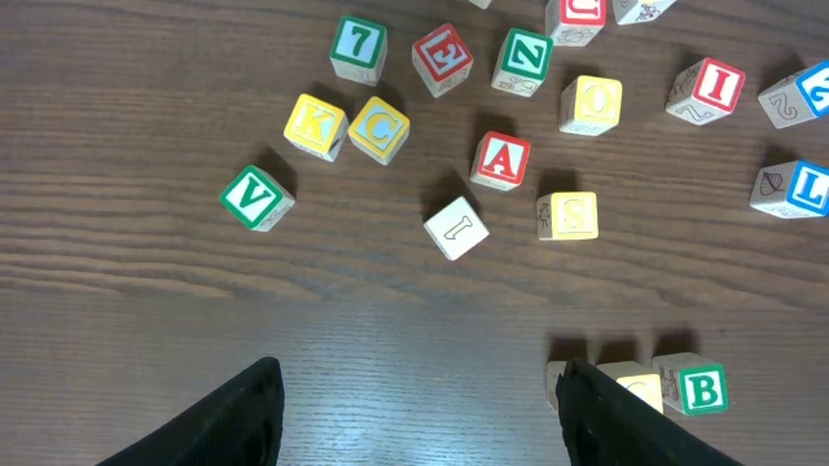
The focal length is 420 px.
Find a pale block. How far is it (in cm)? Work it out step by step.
Pixel: (456, 228)
Edges: (442, 210), (470, 248)
Span in pixels = sqrt((470 - 442)**2 + (248 - 210)**2) = 47 px
Actual span ~ 2.9 cm
Depth = focal length * actual span / span in pixels = 420 * 2.9 / 47 = 25.9 cm
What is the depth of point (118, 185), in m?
0.288
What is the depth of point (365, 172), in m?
0.294
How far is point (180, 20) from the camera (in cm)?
29.2
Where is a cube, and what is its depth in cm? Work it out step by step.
Pixel: (706, 89)
Edges: (675, 80), (735, 104)
Span in pixels = sqrt((735 - 675)**2 + (104 - 80)**2) = 65 px
Actual span ~ 4.1 cm
Depth = focal length * actual span / span in pixels = 420 * 4.1 / 65 = 26.5 cm
